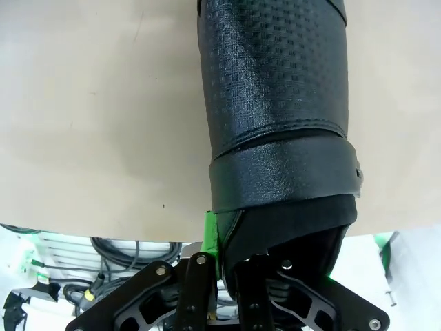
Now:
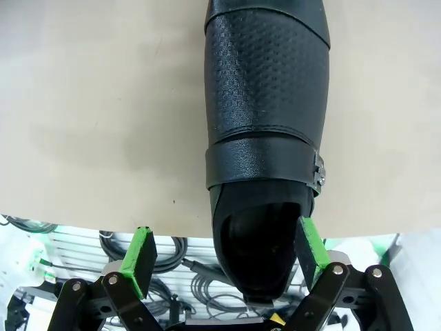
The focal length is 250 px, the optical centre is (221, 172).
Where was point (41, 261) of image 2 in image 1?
[33, 261]
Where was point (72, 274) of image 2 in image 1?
[65, 273]
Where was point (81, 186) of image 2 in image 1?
[62, 191]
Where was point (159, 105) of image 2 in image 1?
[142, 98]
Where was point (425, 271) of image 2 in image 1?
[422, 257]
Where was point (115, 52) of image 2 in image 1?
[88, 38]
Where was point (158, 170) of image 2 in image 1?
[144, 172]
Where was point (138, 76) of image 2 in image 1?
[116, 65]
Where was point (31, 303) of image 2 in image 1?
[27, 302]
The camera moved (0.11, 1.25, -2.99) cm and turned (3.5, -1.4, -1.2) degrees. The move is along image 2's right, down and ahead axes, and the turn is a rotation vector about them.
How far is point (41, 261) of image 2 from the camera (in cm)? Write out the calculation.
Match in image 1: (33, 261)
Lens distortion: too large to triangulate
Depth by eye: about 47.5 cm
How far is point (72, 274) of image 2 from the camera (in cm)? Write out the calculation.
Match in image 1: (65, 273)
Lens distortion: too large to triangulate
Depth by eye: about 55.7 cm
